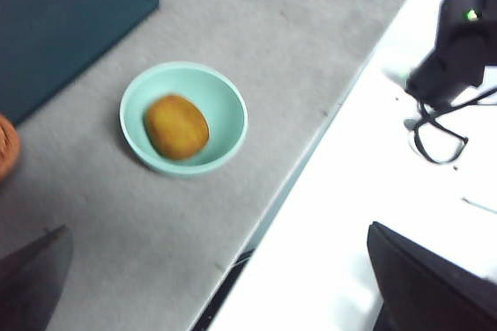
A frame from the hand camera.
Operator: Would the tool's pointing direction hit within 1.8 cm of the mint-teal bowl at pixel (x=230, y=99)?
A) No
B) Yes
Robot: A
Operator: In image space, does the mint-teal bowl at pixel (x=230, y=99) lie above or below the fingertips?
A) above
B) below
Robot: A
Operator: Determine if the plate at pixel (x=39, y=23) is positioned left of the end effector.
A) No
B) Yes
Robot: B
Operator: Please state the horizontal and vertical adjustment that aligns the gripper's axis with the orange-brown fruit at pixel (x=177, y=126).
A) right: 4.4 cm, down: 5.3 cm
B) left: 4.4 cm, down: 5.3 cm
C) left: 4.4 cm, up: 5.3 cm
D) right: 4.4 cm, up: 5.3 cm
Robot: B
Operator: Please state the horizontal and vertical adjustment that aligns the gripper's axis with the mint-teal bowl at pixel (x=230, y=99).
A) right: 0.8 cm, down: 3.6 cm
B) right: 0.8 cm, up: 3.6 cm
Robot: A
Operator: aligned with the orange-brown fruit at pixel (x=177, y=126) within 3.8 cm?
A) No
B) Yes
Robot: A
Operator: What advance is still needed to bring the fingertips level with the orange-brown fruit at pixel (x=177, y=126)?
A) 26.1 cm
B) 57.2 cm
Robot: A
